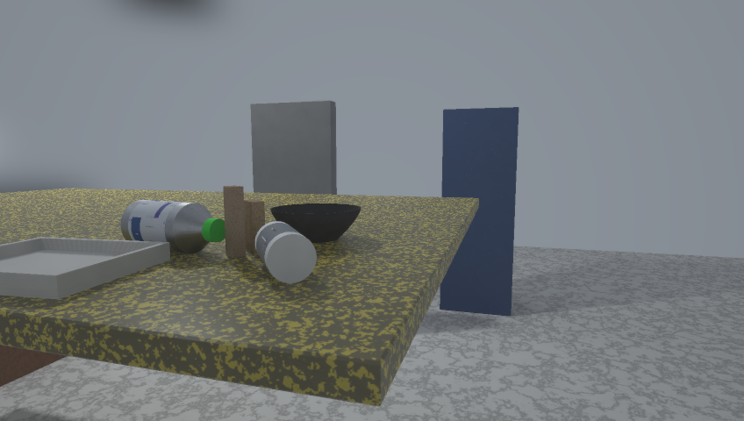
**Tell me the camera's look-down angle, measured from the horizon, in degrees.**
around 7 degrees

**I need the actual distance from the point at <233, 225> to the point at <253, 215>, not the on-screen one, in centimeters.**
around 3.5 cm

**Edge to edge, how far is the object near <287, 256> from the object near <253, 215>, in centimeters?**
around 2.0 cm

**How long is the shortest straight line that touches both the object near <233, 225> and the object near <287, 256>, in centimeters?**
around 1.6 cm

